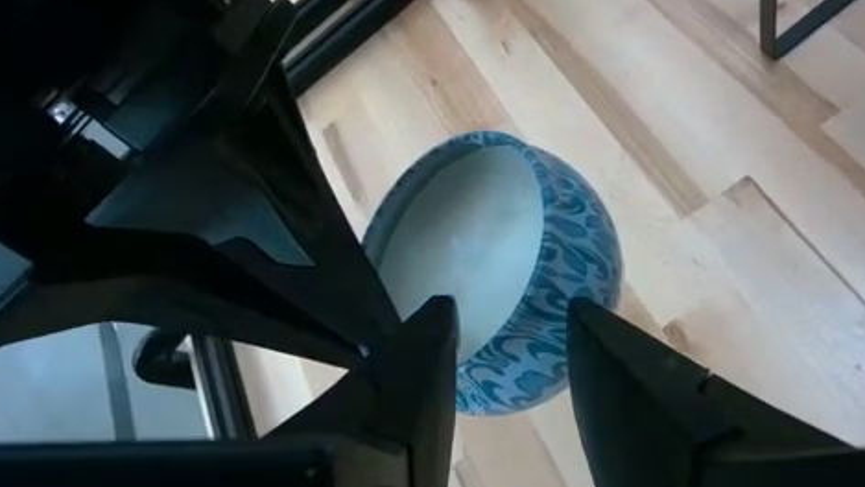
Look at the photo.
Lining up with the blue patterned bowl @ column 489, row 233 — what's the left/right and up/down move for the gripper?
left: 0.004m, up: 0.007m
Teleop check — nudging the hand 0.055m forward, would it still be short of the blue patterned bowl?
no
